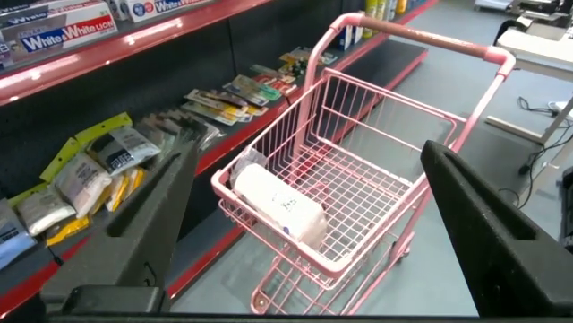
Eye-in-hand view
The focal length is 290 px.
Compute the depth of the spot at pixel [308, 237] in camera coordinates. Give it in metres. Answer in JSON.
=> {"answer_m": 0.49}
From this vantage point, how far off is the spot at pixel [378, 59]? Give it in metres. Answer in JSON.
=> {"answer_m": 2.01}
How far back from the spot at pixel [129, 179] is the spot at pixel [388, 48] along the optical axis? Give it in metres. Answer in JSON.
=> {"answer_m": 1.30}
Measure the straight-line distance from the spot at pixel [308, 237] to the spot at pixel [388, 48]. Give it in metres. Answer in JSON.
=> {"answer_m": 1.99}
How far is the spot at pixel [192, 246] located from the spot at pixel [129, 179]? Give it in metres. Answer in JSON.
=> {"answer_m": 0.44}
